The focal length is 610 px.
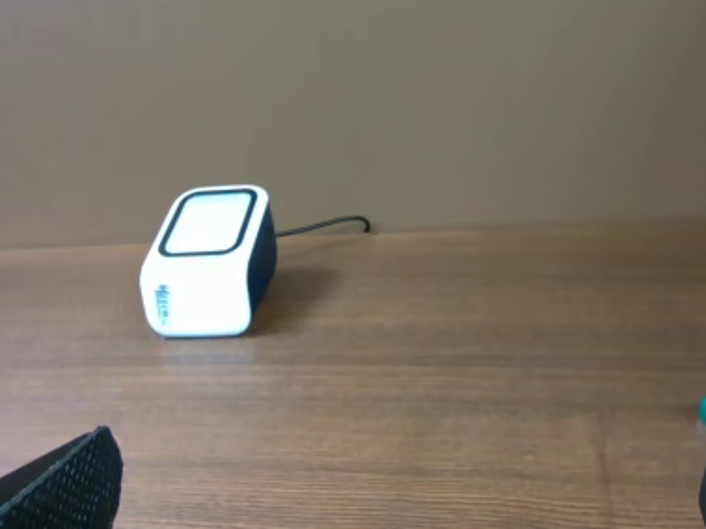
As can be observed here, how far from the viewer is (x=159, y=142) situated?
653 mm

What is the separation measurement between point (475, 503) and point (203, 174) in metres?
0.465

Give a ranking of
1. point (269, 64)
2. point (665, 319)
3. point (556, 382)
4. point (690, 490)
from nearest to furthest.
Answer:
point (690, 490), point (556, 382), point (665, 319), point (269, 64)

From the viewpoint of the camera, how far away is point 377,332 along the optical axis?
0.481 m

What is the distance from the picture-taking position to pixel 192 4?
579 millimetres

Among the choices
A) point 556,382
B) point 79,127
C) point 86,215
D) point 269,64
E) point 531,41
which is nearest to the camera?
point 556,382

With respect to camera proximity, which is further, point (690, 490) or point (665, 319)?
point (665, 319)

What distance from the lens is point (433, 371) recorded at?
42.6cm

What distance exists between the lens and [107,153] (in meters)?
0.671

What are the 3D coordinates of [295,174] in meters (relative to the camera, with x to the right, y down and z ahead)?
(-0.059, -0.095, 0.640)

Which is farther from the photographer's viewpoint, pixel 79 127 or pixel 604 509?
pixel 79 127

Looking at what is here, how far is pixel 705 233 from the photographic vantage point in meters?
0.546

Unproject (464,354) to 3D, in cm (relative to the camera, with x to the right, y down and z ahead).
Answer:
(8.2, 6.5, 43.6)

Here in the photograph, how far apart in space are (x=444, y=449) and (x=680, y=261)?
30.1 cm

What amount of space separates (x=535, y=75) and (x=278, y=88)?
0.819 ft

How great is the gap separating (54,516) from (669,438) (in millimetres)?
342

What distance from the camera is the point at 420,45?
0.555m

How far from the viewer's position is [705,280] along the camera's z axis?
0.477 meters

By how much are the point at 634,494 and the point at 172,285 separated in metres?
0.358

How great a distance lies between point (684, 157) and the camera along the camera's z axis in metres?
0.554

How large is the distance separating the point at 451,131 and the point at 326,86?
13.0 centimetres

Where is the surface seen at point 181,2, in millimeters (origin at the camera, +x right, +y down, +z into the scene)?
(-161, -249, 580)

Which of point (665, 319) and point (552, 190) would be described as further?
point (552, 190)
